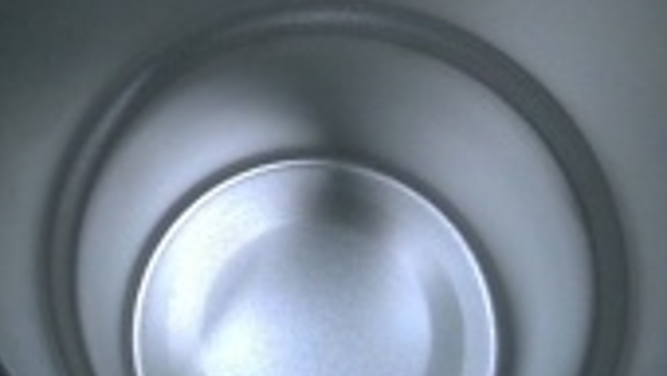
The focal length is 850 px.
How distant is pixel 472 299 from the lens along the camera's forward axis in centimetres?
11.9

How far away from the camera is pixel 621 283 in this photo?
91mm

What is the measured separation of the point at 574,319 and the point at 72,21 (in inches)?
2.47

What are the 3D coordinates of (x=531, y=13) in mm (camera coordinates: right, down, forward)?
(21, -19, 93)

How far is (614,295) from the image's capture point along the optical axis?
0.302ft

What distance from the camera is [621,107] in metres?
0.089

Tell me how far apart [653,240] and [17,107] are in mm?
63

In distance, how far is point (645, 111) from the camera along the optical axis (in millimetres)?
87

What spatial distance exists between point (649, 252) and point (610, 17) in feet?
0.078

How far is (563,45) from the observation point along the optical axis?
9.3 centimetres

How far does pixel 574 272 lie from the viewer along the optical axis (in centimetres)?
9.9

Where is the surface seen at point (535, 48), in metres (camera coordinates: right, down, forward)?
(0.022, -0.016, 0.096)

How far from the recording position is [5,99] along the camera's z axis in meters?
0.074

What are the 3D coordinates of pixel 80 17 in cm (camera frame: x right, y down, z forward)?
(-2.5, -1.7, 8.1)

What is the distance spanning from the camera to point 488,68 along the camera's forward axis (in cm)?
10.2
